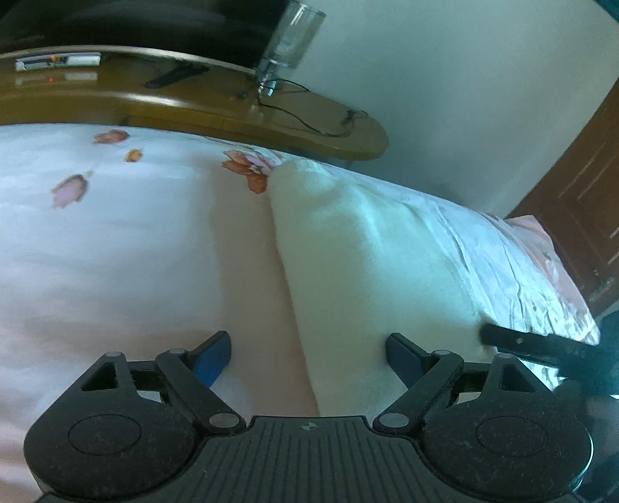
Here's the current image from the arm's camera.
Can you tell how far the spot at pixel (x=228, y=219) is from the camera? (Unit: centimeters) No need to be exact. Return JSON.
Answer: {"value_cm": 23}
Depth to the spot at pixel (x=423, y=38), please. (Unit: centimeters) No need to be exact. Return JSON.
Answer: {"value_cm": 69}
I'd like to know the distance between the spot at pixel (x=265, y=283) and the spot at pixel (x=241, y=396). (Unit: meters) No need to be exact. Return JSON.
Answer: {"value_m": 0.09}
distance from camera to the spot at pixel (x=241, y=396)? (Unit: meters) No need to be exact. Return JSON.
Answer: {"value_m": 0.15}
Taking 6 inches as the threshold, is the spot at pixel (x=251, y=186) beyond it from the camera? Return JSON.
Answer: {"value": true}
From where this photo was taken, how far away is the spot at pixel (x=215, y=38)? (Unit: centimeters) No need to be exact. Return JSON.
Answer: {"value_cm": 44}
